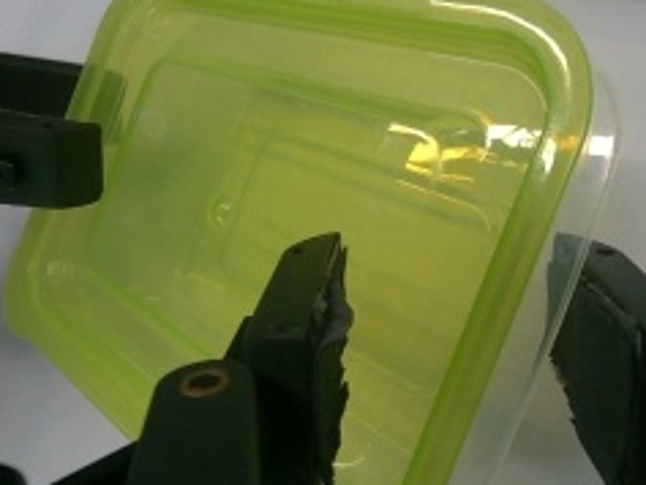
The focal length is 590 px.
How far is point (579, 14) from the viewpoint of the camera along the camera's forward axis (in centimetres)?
14.2

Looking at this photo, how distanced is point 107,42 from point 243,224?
6.6 centimetres

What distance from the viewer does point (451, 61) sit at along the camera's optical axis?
6.34 inches

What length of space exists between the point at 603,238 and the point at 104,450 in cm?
19.3

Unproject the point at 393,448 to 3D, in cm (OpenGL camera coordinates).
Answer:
(1.9, -5.4, -15.4)

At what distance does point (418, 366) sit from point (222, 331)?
0.073 meters

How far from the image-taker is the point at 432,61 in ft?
0.543

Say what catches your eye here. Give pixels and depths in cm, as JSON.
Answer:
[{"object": "lid", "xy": [298, 197], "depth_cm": 18.8}]

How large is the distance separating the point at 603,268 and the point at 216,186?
0.149 meters

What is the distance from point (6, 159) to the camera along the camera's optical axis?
0.155m

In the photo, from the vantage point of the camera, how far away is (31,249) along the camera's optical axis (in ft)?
0.598

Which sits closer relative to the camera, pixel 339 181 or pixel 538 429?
pixel 538 429

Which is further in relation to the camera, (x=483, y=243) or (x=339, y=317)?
(x=483, y=243)

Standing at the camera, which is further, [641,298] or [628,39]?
[628,39]

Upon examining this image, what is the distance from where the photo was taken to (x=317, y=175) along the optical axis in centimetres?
18.5

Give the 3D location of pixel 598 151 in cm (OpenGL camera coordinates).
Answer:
(6.4, 2.1, -13.2)

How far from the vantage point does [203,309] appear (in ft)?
0.674

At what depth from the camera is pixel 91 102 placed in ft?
0.591
